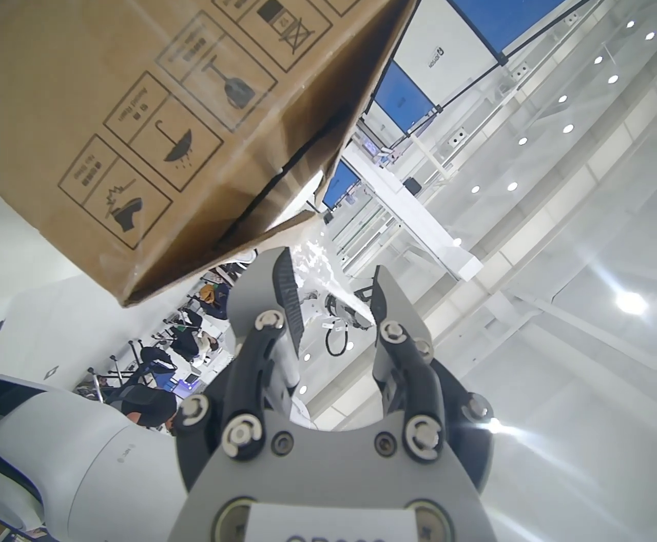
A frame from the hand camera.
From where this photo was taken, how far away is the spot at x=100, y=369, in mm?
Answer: 2745 millimetres.
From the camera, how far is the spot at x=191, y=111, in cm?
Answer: Its depth is about 11.3 centimetres.
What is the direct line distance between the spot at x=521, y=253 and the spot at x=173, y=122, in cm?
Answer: Roughly 601.2 centimetres in a straight line.
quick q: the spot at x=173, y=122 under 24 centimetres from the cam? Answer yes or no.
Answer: Yes.
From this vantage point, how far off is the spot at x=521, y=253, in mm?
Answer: I'd say 4774 millimetres.
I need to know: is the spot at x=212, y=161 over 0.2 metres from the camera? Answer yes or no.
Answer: No.
